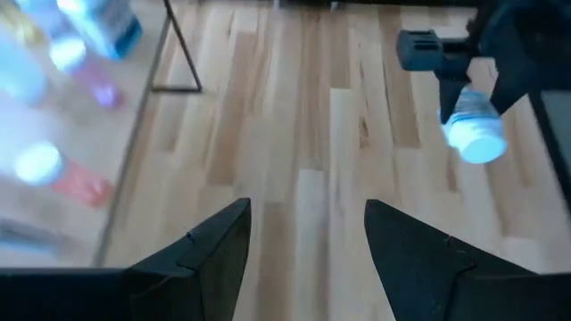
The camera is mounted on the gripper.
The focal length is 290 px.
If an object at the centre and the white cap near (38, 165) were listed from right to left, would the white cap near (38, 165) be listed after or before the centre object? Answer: after
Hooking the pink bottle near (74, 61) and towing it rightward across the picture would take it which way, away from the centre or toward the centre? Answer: toward the centre
